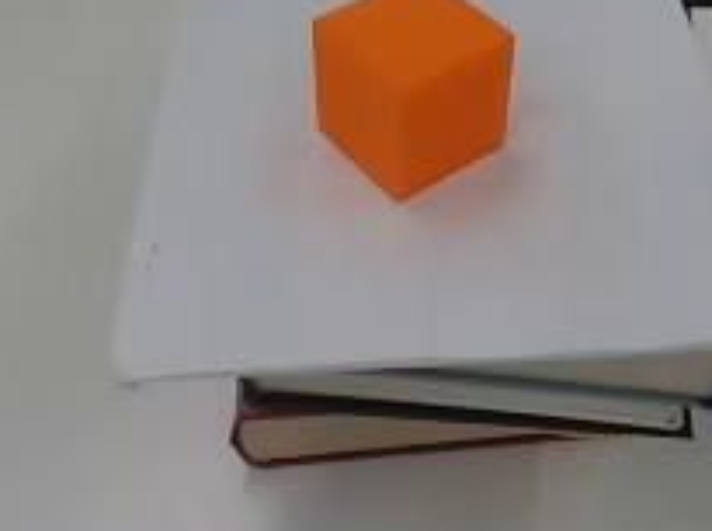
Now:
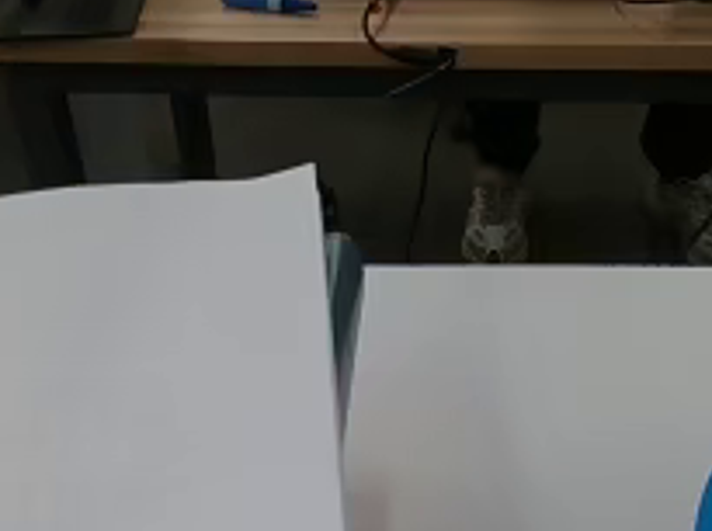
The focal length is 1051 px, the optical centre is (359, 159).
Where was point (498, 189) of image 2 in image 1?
hidden
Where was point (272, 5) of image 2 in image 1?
out of view
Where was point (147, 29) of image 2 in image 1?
out of view
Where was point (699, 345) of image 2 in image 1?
out of view
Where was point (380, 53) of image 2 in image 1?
out of view
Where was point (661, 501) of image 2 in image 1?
out of view
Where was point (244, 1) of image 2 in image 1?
out of view
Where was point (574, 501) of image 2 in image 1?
out of view
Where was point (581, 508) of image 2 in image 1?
out of view
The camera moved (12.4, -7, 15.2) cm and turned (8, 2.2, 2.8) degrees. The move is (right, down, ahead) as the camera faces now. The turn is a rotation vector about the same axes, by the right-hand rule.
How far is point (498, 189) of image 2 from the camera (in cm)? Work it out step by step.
In image 1: hidden, so can't triangulate
Depth ≈ 183.3 cm
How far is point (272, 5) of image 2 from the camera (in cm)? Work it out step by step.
In image 1: out of view, so can't triangulate
Depth ≈ 108.2 cm
